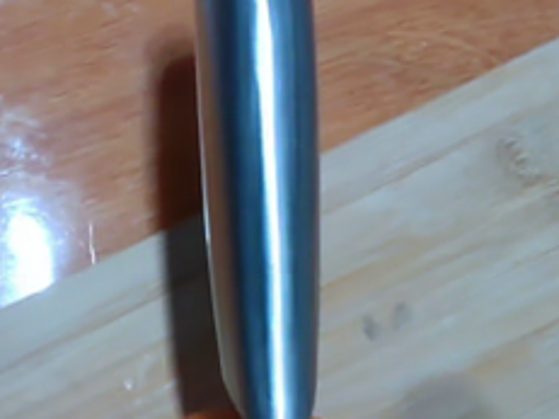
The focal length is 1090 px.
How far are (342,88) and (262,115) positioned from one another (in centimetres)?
15.1

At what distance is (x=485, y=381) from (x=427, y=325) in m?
0.023

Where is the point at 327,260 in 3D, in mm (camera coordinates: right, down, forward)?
(14, 15, 320)

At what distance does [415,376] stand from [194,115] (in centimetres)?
10.2

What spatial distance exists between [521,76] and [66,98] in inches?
5.31

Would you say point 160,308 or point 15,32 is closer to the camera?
point 160,308

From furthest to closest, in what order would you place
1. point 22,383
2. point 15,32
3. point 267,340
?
1. point 15,32
2. point 22,383
3. point 267,340

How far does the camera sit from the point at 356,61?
1.153ft

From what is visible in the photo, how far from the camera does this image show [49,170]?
0.325 meters

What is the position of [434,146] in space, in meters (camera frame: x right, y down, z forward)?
(0.044, -0.018, 0.333)

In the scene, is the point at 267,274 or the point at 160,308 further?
the point at 160,308

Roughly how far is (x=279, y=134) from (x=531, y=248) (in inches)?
6.02

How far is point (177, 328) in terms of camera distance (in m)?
0.308

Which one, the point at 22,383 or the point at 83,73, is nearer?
the point at 22,383

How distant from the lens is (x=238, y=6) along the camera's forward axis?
0.656 ft

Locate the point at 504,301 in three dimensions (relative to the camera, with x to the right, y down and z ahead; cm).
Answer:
(6.4, 2.7, 32.9)

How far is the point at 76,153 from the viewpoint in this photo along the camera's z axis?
32.8cm

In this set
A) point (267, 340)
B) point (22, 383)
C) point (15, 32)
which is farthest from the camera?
point (15, 32)

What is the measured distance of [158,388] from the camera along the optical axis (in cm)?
30.4

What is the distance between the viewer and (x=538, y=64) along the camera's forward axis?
0.345m

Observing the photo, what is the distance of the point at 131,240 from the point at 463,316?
0.098 metres

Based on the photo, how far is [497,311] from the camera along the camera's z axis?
32.8 centimetres

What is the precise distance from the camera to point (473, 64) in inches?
14.14
